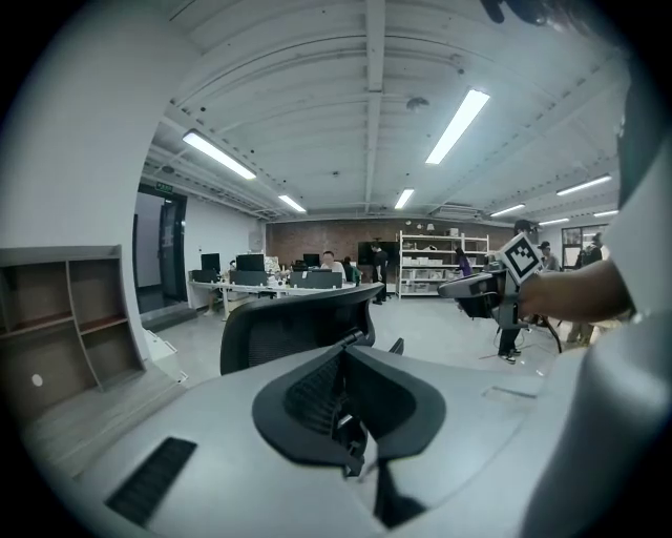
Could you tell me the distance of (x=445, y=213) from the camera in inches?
174.29

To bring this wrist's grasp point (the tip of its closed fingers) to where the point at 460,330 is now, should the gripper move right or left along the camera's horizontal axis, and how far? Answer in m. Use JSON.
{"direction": "right", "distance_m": 2.091}

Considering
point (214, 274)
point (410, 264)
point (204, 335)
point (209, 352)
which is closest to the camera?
point (209, 352)

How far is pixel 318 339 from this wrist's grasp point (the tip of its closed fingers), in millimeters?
169

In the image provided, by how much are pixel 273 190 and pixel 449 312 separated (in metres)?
4.869

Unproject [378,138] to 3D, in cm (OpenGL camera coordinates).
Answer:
(59.3, 194.7, -193.0)

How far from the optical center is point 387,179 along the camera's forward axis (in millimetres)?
3182

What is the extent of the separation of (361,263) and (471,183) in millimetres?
3590

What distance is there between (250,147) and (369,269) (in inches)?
168.06

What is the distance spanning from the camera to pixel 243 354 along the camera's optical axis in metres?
0.201

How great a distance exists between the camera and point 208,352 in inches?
64.86

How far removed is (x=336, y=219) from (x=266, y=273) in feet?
10.618

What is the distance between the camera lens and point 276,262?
3.896m

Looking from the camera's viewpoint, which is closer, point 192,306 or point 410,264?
point 192,306

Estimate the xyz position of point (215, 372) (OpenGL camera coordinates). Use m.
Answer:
(-1.360, -1.149, -1.313)

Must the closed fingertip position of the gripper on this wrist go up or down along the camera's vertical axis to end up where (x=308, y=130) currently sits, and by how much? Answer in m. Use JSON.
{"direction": "up", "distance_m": 1.981}

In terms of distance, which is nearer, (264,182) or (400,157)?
(400,157)

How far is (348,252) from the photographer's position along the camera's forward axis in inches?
198.66

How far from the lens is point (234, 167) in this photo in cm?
172.5

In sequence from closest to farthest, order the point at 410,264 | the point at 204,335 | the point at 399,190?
the point at 204,335 → the point at 399,190 → the point at 410,264

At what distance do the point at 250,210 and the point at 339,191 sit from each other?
2855mm

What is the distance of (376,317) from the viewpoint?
3.156 metres

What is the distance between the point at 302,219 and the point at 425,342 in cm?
483.5

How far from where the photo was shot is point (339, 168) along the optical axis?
2.846 metres

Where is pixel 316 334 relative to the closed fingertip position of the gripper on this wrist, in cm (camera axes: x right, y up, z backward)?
(-4.5, -5.8, -14.6)

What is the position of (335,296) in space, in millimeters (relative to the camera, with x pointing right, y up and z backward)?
(-5, -43, -243)

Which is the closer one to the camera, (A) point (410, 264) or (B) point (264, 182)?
(B) point (264, 182)
